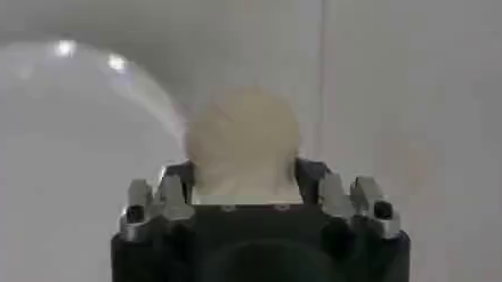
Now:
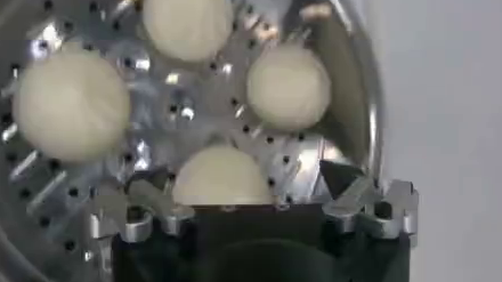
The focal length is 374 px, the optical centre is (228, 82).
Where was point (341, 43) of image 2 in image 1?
out of view
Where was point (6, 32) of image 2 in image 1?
out of view
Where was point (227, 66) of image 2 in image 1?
out of view
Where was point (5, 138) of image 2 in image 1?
out of view
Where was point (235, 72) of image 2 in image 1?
out of view
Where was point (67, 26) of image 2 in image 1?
out of view
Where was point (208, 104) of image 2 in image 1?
out of view
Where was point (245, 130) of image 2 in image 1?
out of view
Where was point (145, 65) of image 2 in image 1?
out of view
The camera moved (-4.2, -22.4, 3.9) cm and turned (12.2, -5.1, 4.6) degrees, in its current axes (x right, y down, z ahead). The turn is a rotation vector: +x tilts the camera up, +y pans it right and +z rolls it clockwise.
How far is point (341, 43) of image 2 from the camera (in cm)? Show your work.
Same point in image 1: out of view, so can't triangulate
Depth by eye ≈ 30.5 cm
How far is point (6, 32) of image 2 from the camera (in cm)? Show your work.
Same point in image 1: out of view, so can't triangulate
Depth by eye ≈ 26.5 cm
